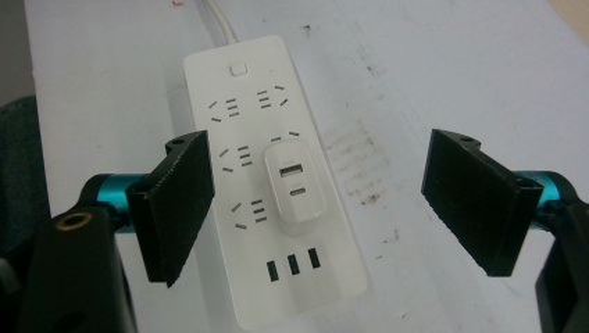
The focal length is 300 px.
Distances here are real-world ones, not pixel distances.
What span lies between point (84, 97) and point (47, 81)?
0.140ft

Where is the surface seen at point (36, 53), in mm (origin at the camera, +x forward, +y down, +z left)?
(290, -109, 249)

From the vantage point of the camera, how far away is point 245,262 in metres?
0.19

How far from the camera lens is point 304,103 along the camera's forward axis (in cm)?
23.5

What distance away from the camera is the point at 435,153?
0.11 metres

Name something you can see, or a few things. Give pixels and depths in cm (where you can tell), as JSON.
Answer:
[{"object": "charger", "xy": [295, 183], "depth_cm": 21.0}, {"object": "power strip", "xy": [278, 208]}]

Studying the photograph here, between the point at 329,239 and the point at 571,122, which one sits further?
the point at 571,122

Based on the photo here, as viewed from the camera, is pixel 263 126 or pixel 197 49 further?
pixel 197 49

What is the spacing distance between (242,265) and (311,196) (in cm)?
6.4

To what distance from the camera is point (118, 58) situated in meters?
0.29

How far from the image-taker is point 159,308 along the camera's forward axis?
0.21 metres

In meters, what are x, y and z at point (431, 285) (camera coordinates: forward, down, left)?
(0.216, 0.086, -0.099)

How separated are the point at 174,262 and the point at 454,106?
0.876 ft

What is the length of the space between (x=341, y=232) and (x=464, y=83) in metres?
0.19

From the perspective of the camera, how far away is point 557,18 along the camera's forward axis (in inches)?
11.86

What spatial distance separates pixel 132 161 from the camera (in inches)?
9.87

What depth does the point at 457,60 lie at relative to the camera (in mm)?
284

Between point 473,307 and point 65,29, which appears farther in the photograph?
point 65,29
